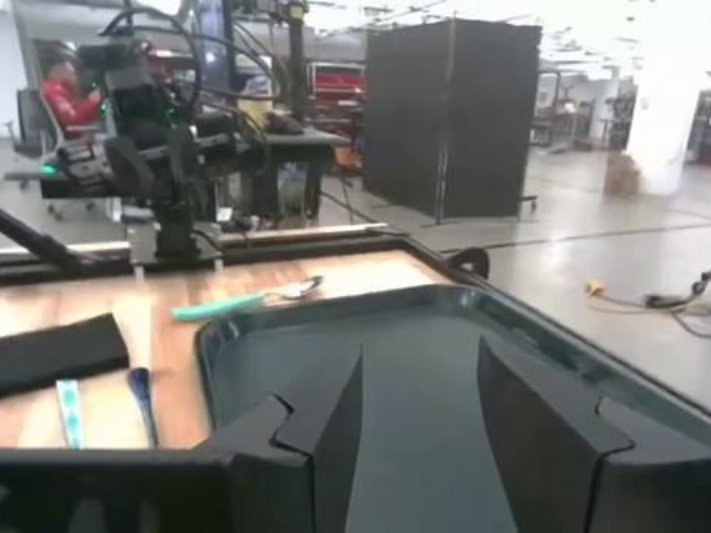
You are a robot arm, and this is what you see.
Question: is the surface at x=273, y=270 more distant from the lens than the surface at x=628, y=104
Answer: No.

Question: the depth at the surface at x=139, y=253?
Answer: The picture puts the surface at x=139, y=253 at a depth of 27.1 inches.

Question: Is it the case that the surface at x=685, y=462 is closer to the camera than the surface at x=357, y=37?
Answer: Yes.

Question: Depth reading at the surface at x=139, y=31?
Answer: Along the camera's viewing axis, the surface at x=139, y=31 is 23.3 inches out.

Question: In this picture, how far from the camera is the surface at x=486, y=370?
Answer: The depth of the surface at x=486, y=370 is 3.8 inches.

